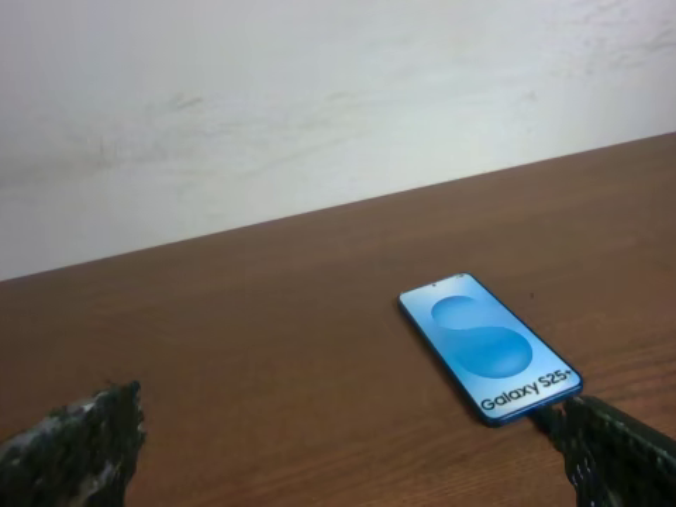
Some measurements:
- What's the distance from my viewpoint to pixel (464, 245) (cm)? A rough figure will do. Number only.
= 49
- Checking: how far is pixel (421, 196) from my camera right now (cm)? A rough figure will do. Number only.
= 62
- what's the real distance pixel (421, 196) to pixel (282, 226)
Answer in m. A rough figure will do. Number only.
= 0.19
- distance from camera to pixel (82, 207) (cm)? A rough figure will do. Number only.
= 59
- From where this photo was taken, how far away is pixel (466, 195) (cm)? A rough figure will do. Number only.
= 60
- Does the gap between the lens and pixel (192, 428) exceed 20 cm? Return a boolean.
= True
